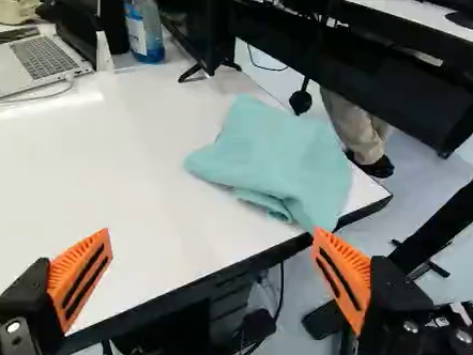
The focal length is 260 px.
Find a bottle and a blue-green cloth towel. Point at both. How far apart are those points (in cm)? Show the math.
Bottle: pixel (141, 14), depth ~ 56.5 cm
Blue-green cloth towel: pixel (281, 163), depth ~ 36.6 cm
Gap in the image plane ~ 42.7 cm
Depth gap = 56.5 - 36.6 = 19.9 cm
Straight-line distance = sqrt(gap in the image plane**2 + depth gap**2) = sqrt(42.7**2 + 19.9**2) = 47.1 cm
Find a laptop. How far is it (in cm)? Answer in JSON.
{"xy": [11, 67], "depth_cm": 58.9}
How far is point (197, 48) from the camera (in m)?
0.521
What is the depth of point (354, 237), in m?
1.183
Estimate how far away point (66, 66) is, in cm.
59.0
